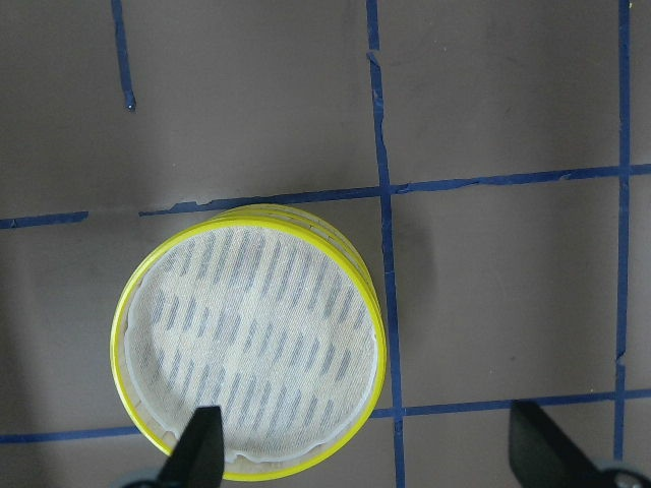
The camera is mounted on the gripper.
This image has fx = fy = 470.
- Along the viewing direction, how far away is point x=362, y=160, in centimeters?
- Roughly 46.4 centimeters
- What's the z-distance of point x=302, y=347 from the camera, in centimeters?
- Roughly 40.7 centimeters
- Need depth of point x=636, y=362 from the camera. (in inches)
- Roughly 19.4 inches
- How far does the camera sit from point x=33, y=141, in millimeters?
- Roughly 464 millimeters
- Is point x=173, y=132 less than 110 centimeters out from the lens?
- Yes
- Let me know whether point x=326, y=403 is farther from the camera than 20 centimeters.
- Yes
